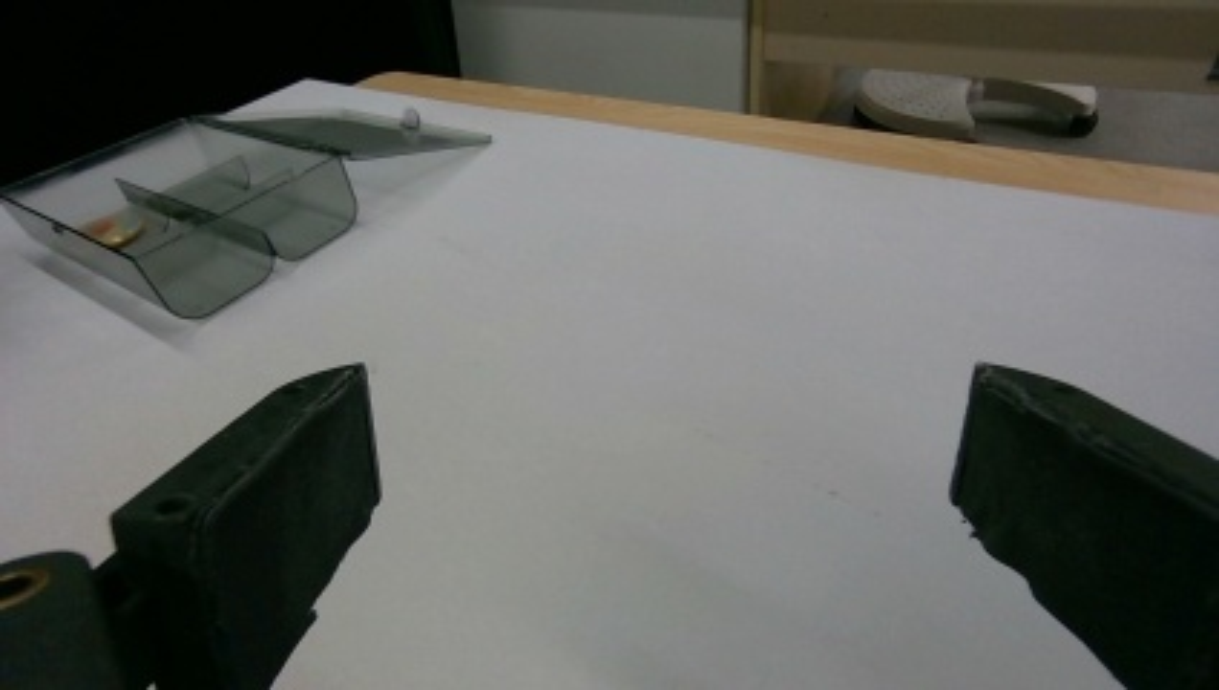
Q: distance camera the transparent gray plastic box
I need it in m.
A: Approximately 0.382 m.
